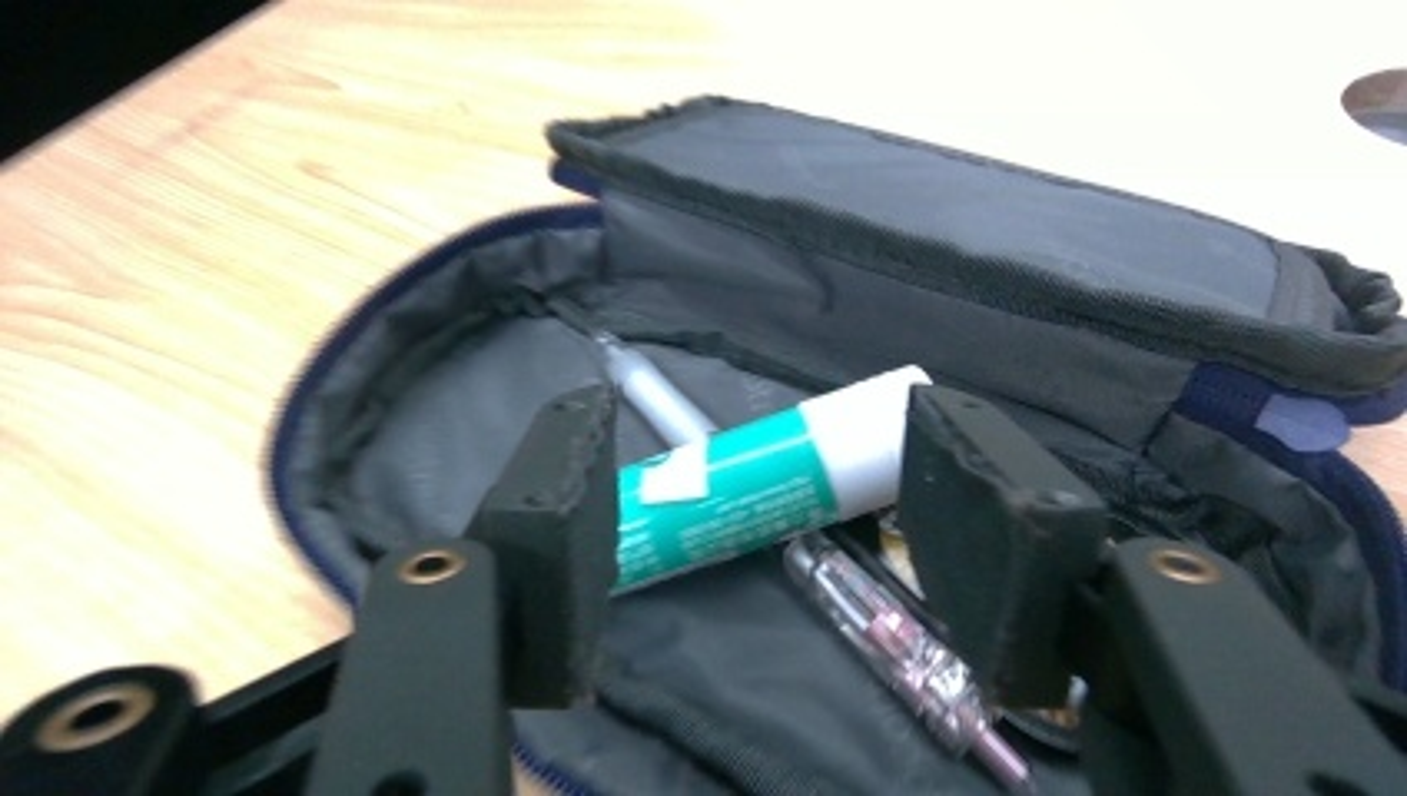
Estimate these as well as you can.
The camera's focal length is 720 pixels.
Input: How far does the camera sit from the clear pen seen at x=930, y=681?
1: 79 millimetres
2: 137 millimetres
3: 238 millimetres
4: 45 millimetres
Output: 2
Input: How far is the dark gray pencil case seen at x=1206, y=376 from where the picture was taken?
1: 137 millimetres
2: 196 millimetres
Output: 1
